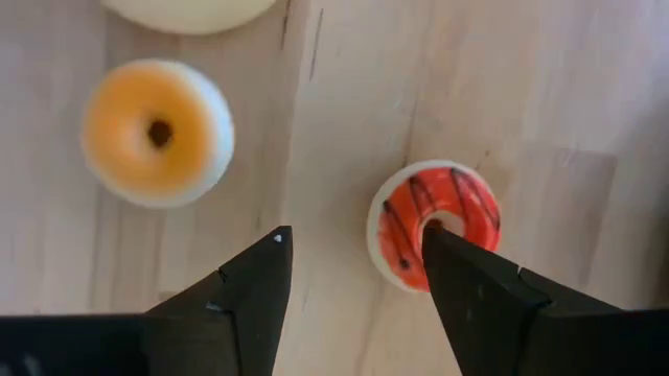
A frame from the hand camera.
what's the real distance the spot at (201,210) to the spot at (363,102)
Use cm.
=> 7.5 cm
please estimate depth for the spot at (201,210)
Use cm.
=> 13.1 cm
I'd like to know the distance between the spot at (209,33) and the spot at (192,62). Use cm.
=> 1.2 cm
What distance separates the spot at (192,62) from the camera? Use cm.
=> 12.4 cm
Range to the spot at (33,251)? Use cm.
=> 12.9 cm
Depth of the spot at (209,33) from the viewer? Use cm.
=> 12.3 cm
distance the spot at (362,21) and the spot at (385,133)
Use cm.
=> 4.2 cm
